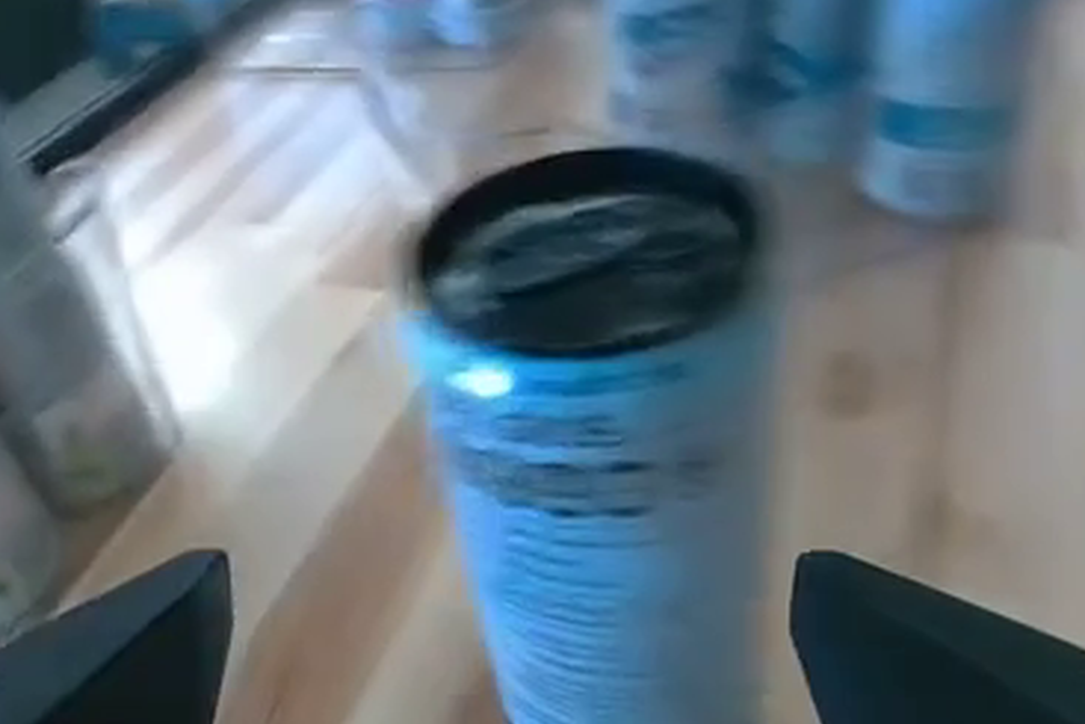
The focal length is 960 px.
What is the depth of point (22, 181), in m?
0.29
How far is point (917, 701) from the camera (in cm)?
8.4
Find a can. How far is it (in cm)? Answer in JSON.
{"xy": [604, 494], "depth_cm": 14.0}
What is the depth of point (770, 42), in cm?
39.3
